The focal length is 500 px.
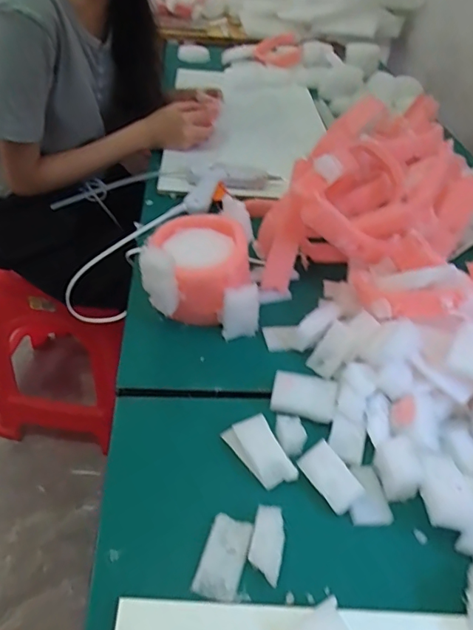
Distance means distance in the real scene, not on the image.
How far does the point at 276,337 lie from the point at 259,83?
32.63 inches

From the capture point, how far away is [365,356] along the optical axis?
46.9cm

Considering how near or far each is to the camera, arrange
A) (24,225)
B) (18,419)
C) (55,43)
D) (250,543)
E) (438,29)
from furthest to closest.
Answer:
(438,29)
(18,419)
(24,225)
(55,43)
(250,543)

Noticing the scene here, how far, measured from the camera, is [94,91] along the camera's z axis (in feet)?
2.595

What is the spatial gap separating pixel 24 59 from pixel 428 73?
1.263 metres

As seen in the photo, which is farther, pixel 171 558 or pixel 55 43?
pixel 55 43

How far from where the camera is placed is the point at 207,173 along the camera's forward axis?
726 mm

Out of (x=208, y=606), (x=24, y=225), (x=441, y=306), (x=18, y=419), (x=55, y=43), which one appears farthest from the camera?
(x=18, y=419)

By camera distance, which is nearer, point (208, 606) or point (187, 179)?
point (208, 606)

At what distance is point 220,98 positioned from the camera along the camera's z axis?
88.3cm

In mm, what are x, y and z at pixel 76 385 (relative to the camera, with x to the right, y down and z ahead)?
(-465, 204, 1422)

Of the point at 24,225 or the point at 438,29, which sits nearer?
the point at 24,225

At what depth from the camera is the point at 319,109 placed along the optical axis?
107.6cm

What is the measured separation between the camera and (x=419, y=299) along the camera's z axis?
460 millimetres

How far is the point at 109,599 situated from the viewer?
32.4 centimetres

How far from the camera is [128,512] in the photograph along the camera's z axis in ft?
1.235

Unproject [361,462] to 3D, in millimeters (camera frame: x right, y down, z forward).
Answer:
(103, 123, 419)

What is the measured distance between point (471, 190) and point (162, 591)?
1.853 feet

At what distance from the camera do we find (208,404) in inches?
17.98

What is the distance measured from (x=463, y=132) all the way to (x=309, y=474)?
4.291 feet

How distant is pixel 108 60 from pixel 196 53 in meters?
0.493

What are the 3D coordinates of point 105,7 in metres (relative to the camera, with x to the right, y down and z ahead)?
(-0.201, -0.469, 0.748)

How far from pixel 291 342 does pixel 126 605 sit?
0.907 feet
